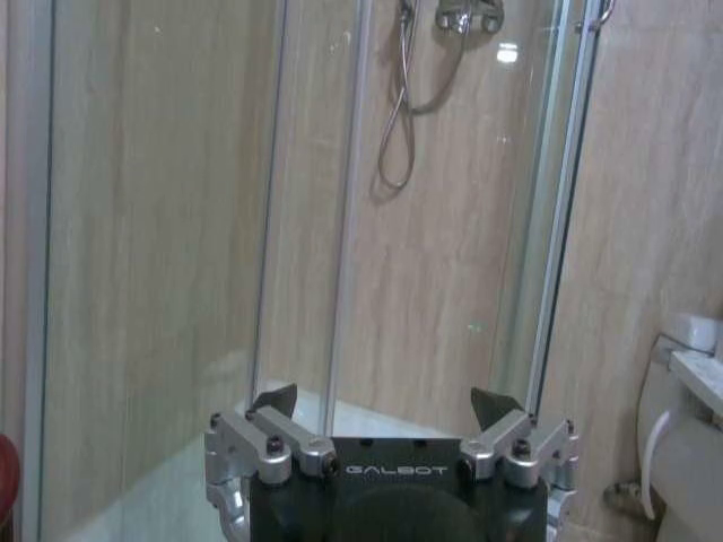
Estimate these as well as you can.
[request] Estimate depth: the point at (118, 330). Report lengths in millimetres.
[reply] 664 millimetres.
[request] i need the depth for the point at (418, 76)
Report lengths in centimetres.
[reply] 121.4 centimetres.
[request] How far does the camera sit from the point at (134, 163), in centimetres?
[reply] 63.5 centimetres.
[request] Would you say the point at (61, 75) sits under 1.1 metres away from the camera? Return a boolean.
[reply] True
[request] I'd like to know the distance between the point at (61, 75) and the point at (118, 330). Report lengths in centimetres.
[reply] 32.1 centimetres.
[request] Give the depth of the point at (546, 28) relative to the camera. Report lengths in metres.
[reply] 1.137 metres.
